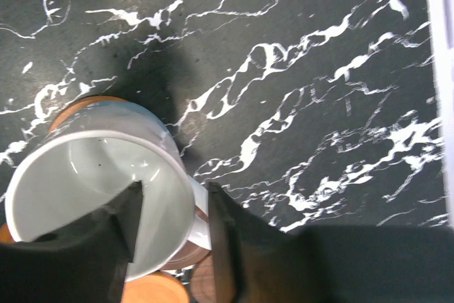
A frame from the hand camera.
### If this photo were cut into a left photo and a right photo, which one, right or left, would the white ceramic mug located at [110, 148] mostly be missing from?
Right.

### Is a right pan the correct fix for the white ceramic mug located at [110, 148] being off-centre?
No.

